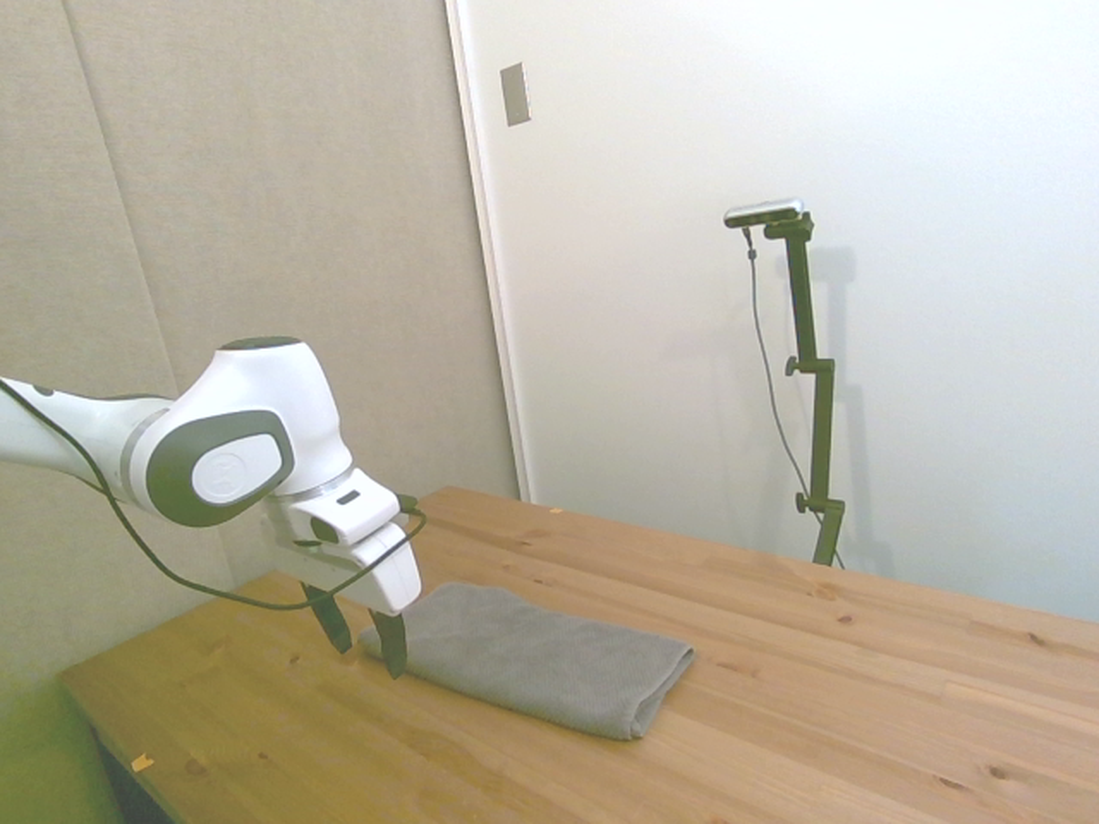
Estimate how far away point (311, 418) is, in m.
0.590
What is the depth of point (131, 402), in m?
0.595
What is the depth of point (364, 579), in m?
0.616
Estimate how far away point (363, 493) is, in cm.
61.6
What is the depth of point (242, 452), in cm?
53.1
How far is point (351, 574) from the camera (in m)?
0.627
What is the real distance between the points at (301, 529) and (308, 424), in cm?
9.6
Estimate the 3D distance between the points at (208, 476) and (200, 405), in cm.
5.9
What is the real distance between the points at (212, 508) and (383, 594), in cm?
16.3
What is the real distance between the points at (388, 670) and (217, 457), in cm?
28.6
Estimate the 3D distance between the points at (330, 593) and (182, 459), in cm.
26.5
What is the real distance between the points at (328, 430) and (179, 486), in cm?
13.3
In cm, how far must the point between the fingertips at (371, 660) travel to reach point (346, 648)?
4.1
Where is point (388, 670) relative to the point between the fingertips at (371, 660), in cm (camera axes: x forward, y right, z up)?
-4.0, 2.7, 0.4
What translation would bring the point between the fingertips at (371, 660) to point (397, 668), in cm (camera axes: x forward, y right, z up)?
-3.5, 3.5, 0.4
